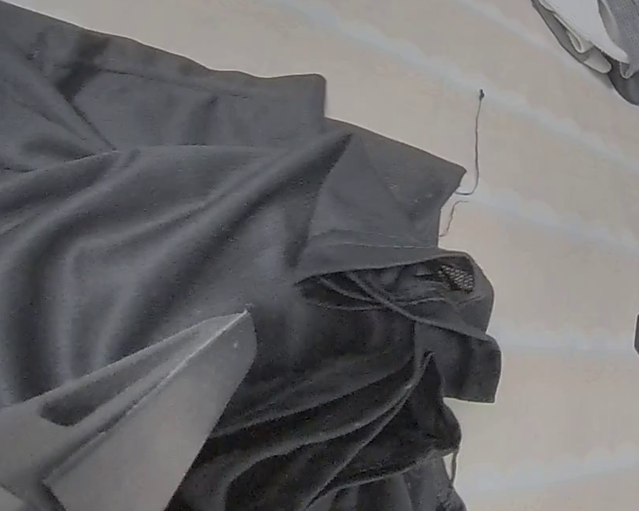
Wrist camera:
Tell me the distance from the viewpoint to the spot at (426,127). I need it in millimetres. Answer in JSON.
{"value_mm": 221}
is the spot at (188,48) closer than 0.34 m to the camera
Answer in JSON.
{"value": true}
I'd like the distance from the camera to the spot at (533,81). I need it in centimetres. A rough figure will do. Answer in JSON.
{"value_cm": 26}
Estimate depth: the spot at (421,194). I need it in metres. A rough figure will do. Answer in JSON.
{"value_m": 0.20}
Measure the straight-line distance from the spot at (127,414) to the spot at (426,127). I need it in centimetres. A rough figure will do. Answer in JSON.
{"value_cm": 20}
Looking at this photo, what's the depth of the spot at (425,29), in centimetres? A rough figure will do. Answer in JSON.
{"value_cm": 23}
